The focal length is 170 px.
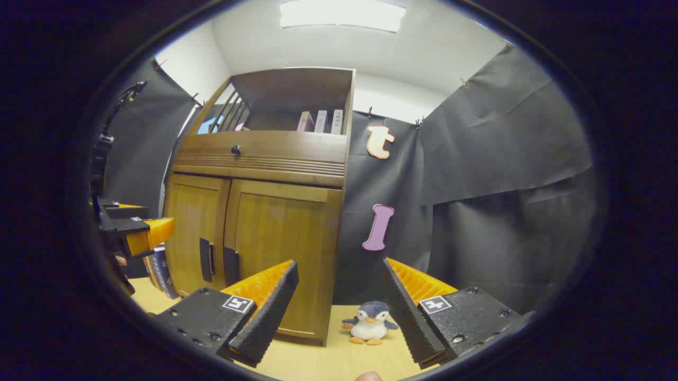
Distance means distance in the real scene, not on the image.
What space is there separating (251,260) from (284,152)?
0.309 meters

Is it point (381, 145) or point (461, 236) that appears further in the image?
point (381, 145)

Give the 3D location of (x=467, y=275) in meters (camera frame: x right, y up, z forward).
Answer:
(0.555, -0.402, 0.495)

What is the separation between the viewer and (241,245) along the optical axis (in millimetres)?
340

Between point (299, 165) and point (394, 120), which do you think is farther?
point (394, 120)

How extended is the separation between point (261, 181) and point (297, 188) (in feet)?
0.297

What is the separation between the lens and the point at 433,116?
0.921 m

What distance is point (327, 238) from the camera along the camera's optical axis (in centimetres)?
35.3

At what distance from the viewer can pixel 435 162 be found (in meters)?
0.892

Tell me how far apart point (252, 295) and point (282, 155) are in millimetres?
362

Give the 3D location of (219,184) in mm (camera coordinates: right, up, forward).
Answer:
(-312, 28, 355)

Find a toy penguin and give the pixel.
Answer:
(370, 323)

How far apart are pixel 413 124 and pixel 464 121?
1.759ft

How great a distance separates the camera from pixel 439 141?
0.860 m

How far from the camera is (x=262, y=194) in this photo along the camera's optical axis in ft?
1.190

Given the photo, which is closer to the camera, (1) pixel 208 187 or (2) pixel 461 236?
(1) pixel 208 187

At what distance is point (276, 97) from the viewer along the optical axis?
2.272 feet

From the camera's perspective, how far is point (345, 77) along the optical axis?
22.24 inches
